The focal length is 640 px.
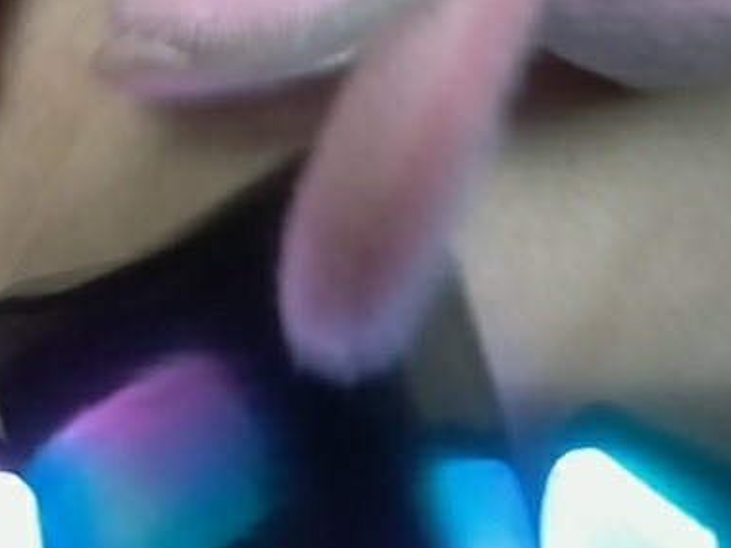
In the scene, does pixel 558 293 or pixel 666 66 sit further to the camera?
pixel 558 293

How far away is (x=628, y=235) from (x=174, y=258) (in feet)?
0.163

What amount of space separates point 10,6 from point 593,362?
7.7 cm

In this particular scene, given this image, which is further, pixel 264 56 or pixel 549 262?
pixel 549 262

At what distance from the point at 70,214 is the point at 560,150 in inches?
2.17

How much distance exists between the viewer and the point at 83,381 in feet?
0.216

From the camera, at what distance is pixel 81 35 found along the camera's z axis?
6.6 cm

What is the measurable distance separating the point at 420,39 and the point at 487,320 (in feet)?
0.125

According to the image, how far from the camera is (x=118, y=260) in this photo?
0.224ft

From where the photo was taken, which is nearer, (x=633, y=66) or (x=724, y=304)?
(x=633, y=66)

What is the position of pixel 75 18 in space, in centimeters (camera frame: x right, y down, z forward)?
(-3.2, -2.9, 6.6)

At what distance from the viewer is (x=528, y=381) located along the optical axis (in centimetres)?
7.4

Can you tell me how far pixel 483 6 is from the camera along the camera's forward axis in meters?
0.042

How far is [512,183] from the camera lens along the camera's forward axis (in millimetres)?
72

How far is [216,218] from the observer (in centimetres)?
6.8

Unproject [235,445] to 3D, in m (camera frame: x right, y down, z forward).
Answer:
(-0.014, 0.019, 0.068)

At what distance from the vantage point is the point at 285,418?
2.70 inches

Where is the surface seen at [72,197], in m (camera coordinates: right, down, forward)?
(-0.033, -0.009, 0.068)

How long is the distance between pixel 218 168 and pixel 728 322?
59 mm

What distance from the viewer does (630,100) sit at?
7.2 cm
